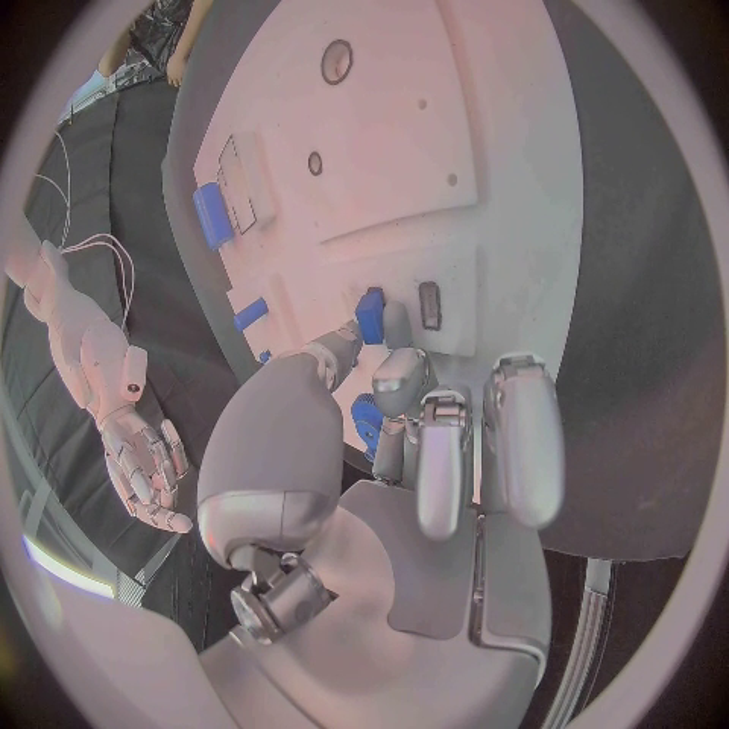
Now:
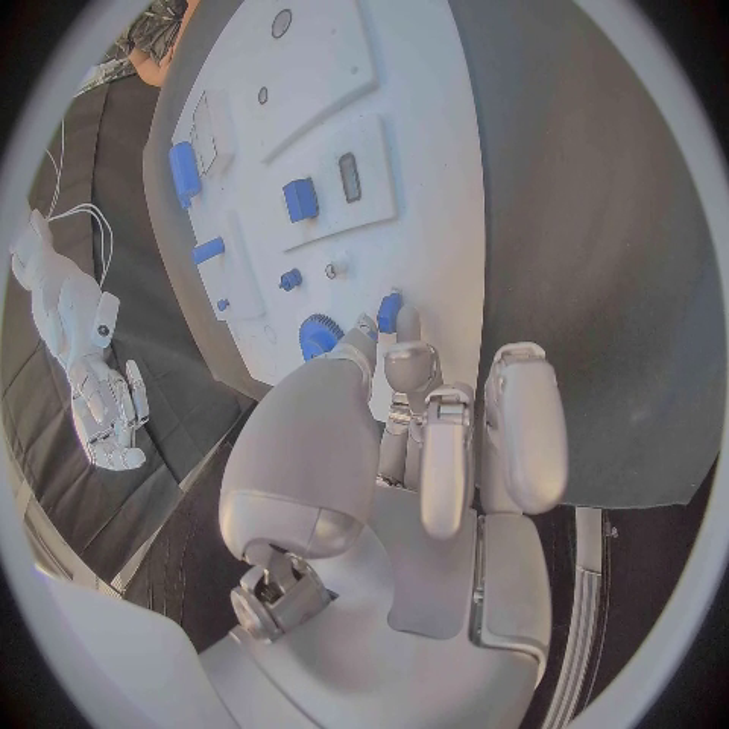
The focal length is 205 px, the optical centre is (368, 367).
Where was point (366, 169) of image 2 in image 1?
[451, 305]
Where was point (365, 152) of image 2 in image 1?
[452, 288]
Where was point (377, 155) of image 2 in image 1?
[465, 295]
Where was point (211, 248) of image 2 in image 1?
[254, 311]
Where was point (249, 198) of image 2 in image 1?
[299, 271]
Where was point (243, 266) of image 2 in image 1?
[292, 334]
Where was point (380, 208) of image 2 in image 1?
[459, 346]
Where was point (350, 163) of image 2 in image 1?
[432, 292]
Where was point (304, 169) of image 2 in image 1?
[373, 275]
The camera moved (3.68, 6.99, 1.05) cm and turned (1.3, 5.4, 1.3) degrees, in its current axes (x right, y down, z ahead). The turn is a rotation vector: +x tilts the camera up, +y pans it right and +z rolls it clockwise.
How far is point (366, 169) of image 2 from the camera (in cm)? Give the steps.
In image 1: (451, 305)
Lens distortion: too large to triangulate
Estimated depth ≈ 10.3 cm
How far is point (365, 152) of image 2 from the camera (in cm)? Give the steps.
In image 1: (452, 288)
Lens distortion: too large to triangulate
Estimated depth ≈ 9.8 cm
